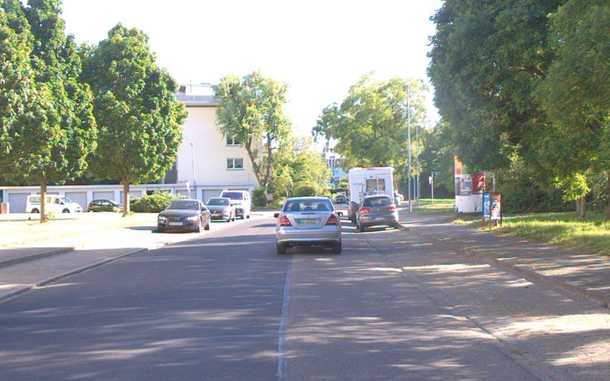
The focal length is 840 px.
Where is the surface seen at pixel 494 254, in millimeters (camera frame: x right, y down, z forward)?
(4212, 1353, 18757)

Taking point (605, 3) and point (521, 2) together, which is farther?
point (521, 2)

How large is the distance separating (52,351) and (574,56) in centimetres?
1094

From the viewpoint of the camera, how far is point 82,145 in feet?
137

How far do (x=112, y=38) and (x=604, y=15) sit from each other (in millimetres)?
41930

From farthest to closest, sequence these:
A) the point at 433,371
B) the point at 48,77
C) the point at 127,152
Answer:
the point at 127,152, the point at 48,77, the point at 433,371

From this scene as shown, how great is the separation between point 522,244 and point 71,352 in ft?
50.1

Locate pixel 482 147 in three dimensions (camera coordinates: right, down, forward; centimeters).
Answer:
(480, -111, 2286)

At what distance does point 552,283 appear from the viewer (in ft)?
45.7

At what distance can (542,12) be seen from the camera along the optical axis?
2083 cm

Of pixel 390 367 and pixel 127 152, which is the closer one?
pixel 390 367

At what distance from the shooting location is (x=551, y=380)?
7198mm

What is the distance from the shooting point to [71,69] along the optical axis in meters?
44.4

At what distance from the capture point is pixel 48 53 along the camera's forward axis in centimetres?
4289

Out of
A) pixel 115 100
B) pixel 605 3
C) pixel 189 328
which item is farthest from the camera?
pixel 115 100

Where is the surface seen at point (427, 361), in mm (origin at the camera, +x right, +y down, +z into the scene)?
(1166, 1553, 8044)

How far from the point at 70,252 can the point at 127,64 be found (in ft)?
89.1

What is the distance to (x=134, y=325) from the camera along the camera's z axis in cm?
1031

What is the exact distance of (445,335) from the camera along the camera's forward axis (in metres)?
9.45

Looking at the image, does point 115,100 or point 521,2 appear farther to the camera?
point 115,100

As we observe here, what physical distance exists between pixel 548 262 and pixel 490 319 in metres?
6.42

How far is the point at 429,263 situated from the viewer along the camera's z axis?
61.8ft

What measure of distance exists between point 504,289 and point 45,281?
875cm
